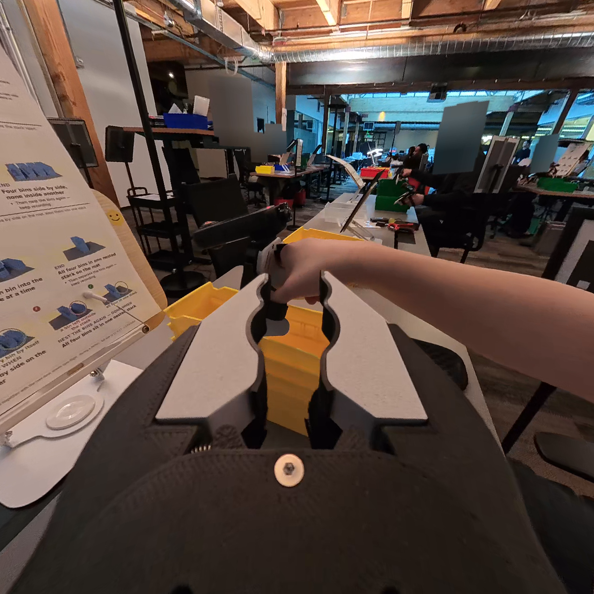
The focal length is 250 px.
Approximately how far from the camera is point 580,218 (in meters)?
0.572

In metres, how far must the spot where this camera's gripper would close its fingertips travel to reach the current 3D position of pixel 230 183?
1.245

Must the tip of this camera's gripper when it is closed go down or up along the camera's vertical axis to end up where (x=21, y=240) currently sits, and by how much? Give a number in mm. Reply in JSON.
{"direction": "up", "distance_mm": 52}

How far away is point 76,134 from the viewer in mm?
1860

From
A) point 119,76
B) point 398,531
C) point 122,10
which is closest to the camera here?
point 398,531

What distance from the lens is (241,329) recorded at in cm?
9.2

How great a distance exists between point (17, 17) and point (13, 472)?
5054mm

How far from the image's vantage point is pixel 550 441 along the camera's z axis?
1.739ft

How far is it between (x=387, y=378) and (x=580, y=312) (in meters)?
0.243

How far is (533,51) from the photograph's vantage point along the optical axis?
4.418m

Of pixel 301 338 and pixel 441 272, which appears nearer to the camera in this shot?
pixel 441 272

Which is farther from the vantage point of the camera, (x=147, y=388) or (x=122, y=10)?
(x=122, y=10)

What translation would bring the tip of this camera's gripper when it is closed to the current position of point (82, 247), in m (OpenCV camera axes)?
(-0.299, -0.055, 0.194)

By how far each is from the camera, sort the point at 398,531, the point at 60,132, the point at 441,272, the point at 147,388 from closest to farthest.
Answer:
the point at 398,531 < the point at 147,388 < the point at 441,272 < the point at 60,132

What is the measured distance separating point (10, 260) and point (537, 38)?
678.8cm

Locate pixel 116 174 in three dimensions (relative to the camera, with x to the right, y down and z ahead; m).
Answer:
(-2.995, -2.030, 4.134)

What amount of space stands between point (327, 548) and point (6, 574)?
452 mm

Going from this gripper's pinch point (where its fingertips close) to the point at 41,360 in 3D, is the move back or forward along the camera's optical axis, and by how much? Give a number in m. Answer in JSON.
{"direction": "forward", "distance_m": 0.143}

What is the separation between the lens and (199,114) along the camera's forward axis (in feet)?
6.592

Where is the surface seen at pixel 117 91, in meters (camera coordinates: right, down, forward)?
(-2.944, -3.375, 4.092)

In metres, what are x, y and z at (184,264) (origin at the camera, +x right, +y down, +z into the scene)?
(-1.184, -0.341, 2.632)

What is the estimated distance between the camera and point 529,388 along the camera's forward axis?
1415mm

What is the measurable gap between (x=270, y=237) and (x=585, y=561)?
686mm

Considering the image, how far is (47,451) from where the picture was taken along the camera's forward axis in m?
0.361

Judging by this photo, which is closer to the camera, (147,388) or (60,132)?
(147,388)

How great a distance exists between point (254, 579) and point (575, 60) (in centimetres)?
769.1

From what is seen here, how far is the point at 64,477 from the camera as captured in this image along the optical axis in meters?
0.337
